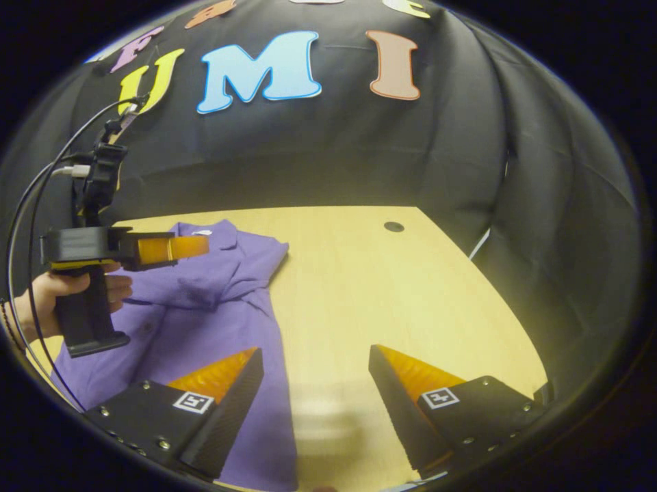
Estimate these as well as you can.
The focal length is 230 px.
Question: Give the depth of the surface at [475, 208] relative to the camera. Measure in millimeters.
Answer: around 614 mm

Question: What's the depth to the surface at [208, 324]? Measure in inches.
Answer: around 10.8 in

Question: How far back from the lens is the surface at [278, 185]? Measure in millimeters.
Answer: around 596 mm

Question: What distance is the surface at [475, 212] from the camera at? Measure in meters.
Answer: around 0.620 m

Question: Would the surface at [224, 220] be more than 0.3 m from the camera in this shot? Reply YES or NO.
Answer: YES

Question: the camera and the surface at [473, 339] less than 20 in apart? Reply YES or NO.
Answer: YES

